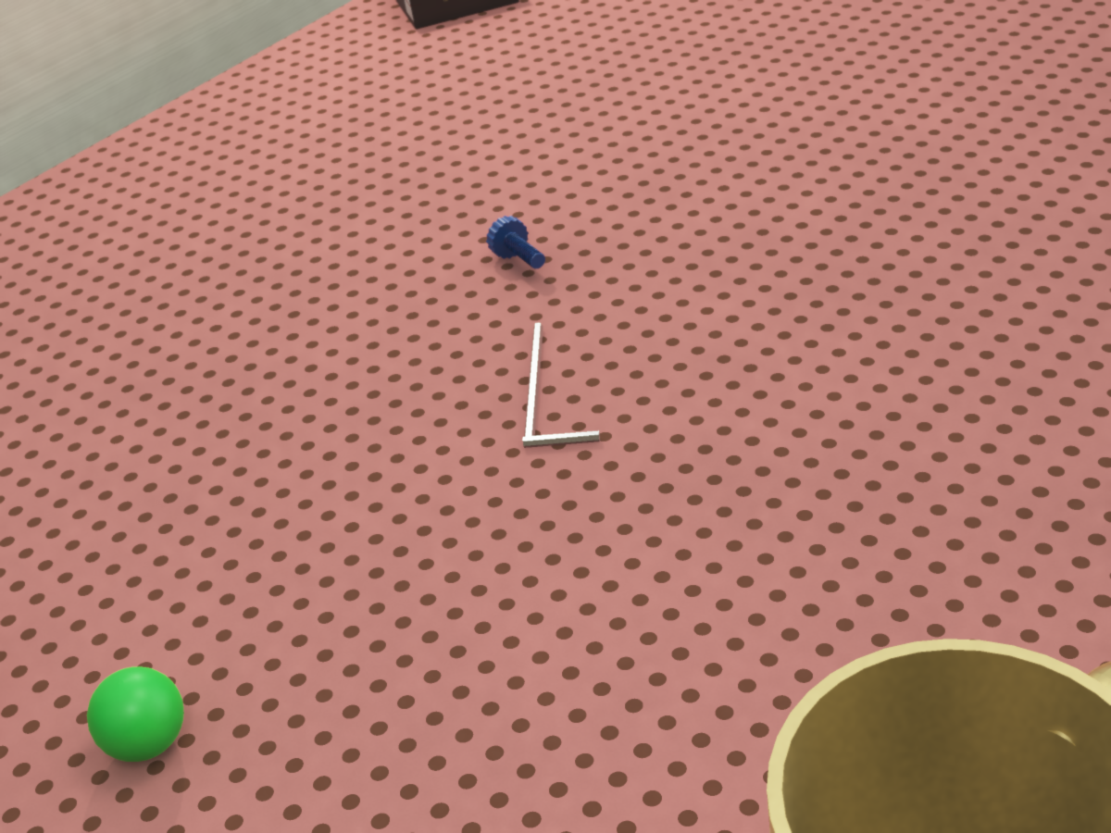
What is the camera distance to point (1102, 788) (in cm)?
31.2

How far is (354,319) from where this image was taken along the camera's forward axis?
65.6cm

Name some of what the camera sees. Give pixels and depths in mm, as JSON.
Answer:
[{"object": "hex key", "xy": [532, 405], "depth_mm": 583}]

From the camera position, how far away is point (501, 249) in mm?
673

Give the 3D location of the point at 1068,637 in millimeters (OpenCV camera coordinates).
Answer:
(160, 69, 458)

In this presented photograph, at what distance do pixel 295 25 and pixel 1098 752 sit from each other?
823mm

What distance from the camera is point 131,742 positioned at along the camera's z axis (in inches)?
17.84

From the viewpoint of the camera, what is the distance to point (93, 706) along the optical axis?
1.499 ft

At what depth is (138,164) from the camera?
31.86 inches

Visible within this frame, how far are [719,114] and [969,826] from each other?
484 mm

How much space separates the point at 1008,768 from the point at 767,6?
2.021ft

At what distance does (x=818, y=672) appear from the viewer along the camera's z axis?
46.1 cm

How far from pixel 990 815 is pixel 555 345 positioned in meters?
0.317

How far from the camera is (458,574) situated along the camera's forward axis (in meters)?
0.518

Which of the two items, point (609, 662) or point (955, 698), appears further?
point (609, 662)

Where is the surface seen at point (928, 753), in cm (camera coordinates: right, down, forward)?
(8.5, 7.7, 33.6)

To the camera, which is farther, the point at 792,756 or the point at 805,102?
the point at 805,102

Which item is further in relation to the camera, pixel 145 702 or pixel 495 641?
pixel 495 641
